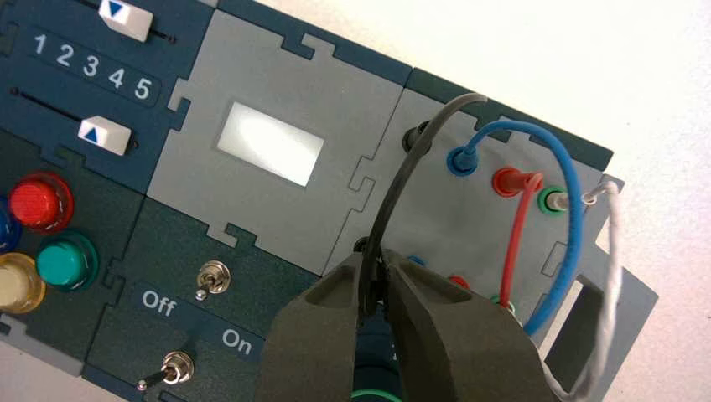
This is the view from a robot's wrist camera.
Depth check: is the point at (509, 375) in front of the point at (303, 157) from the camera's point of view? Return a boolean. True
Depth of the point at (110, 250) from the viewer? About 18.6 centimeters
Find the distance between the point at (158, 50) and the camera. About 17.5 centimeters
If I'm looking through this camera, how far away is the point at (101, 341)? About 19.1 centimeters
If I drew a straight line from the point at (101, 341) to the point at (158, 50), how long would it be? About 15.6 centimeters
